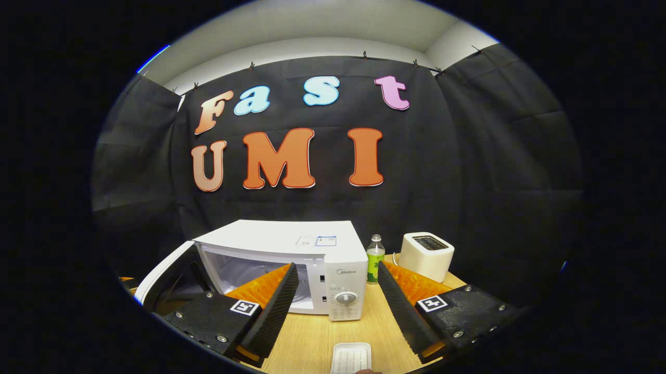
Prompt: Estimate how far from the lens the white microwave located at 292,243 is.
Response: approx. 34 centimeters

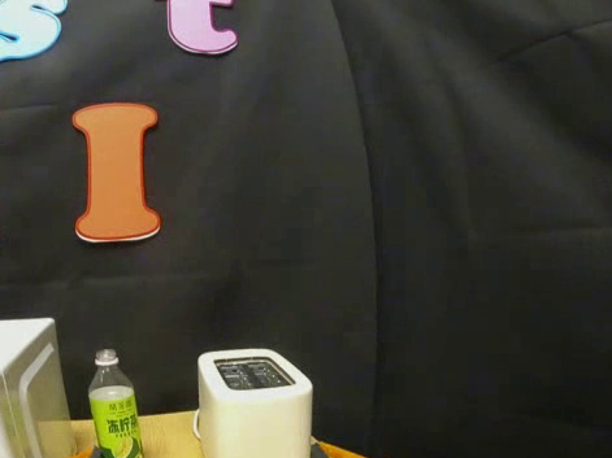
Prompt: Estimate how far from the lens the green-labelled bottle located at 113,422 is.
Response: approx. 43 centimeters

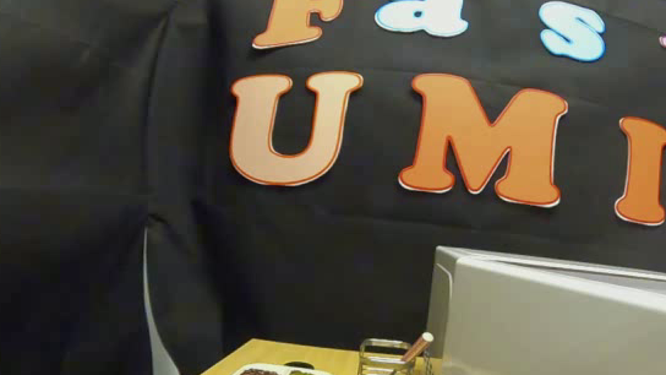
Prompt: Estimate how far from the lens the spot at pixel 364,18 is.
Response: approx. 96 centimeters

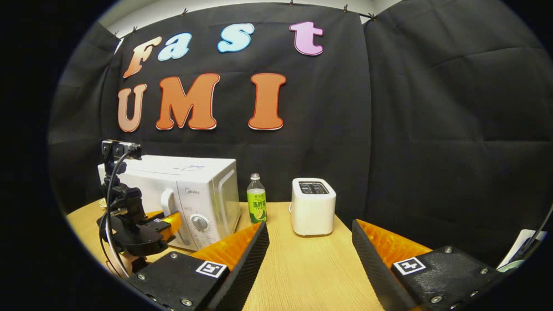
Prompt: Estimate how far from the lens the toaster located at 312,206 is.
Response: approx. 47 centimeters

